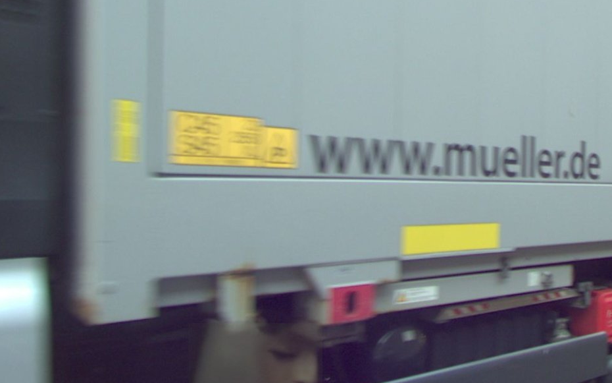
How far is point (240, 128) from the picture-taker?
1.83 meters

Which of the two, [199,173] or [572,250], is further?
[572,250]

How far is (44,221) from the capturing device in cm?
179

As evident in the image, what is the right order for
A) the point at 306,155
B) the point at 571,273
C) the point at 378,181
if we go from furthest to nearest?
the point at 571,273 → the point at 378,181 → the point at 306,155

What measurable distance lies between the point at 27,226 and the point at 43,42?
44 cm

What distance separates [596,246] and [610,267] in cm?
161

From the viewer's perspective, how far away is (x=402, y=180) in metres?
2.27

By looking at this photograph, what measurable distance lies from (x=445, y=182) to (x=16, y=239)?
1394mm

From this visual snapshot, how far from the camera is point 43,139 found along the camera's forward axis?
1.92m

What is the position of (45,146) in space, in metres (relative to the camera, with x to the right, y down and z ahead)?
(-0.65, -0.11, 1.76)

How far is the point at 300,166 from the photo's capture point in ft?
6.57

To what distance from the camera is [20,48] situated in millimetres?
1690

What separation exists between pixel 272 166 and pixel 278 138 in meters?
0.08

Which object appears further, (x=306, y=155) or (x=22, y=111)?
(x=306, y=155)

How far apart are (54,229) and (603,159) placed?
233 cm

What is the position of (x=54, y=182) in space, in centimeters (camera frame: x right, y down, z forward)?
(-61, -2, 173)

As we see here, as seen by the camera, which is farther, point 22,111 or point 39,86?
point 39,86

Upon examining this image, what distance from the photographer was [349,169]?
211 centimetres

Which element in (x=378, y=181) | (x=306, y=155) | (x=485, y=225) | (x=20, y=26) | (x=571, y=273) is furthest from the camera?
(x=571, y=273)

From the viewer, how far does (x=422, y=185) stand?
2288mm

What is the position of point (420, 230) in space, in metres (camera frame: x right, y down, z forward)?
(0.41, 0.14, 2.31)

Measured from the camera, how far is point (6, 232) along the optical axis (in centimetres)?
170

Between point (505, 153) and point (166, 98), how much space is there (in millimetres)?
1368
